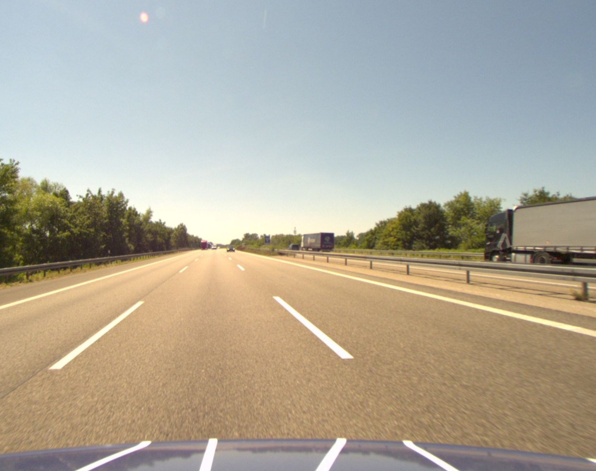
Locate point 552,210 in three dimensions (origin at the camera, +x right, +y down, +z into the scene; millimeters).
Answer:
(14338, -1388, 26504)

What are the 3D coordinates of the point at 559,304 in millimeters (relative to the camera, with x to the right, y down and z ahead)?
(5735, 1613, 10253)

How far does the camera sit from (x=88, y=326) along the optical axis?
24.0 ft

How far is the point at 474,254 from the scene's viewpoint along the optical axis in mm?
46701

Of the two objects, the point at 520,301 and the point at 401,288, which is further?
the point at 401,288

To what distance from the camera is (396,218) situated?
239 feet

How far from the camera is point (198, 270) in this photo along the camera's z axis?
23157 millimetres

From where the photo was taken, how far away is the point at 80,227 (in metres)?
33.1

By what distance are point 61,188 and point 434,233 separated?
5105cm

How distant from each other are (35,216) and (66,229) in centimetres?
299

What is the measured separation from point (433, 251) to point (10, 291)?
4656cm

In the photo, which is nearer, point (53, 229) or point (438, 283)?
point (438, 283)

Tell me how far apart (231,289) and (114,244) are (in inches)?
1557

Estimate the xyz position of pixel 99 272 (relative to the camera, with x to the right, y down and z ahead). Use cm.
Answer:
(-1351, 247, 2330)

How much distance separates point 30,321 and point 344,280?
37.8 feet

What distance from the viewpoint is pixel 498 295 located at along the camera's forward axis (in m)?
11.8

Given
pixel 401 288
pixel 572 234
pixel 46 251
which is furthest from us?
pixel 46 251

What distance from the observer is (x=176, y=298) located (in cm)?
1132

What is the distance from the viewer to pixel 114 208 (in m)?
44.0

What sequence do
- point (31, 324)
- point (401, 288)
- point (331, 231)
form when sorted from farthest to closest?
point (331, 231)
point (401, 288)
point (31, 324)

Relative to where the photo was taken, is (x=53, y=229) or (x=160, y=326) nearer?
(x=160, y=326)

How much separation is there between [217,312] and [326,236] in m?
64.8

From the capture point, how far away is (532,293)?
40.5ft
